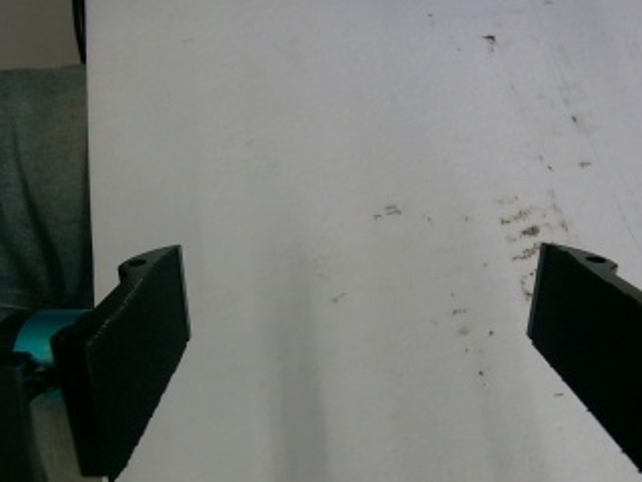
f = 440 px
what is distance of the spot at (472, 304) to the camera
23.4 cm
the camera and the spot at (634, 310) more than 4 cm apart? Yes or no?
yes
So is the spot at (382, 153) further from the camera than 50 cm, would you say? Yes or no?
no
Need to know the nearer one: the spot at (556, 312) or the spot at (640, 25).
the spot at (556, 312)
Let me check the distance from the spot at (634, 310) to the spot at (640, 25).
33.1 cm
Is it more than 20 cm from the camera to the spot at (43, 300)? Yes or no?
yes
